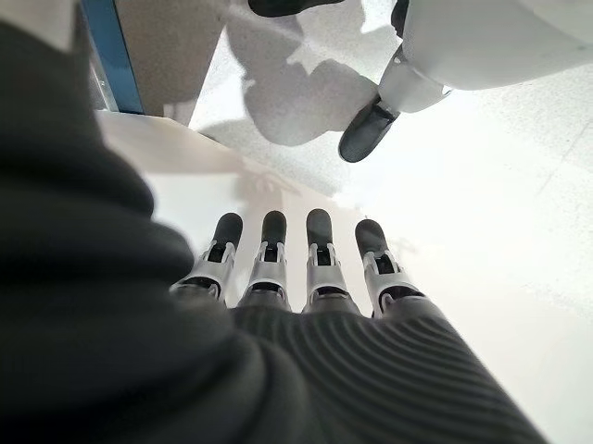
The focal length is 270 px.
Question: From where this photo was taken, how far away is the spot at column 414, row 147?
Answer: 0.532 metres

Question: For this image, determine the depth of the spot at column 236, row 28.
Answer: 0.533 metres

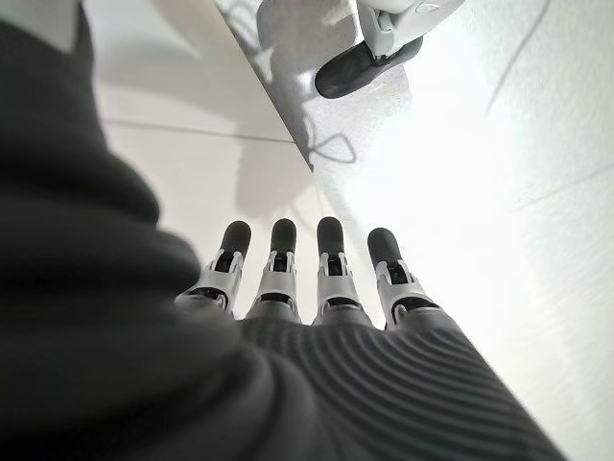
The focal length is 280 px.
Question: From where this photo was taken, how far away is the spot at column 516, row 273?
Answer: 0.511 metres

Question: For this image, determine the depth of the spot at column 451, row 163.
Answer: 0.507 metres

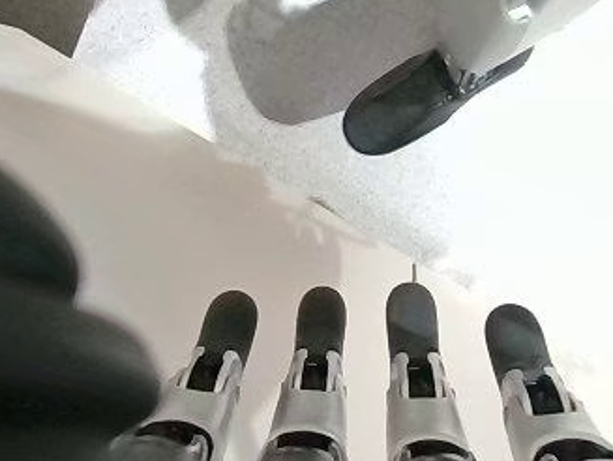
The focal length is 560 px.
Question: From where this photo was taken, how far away is the spot at column 154, row 44?
Answer: 0.584 metres

Question: For this image, determine the depth of the spot at column 533, row 430.
Answer: 0.092 metres

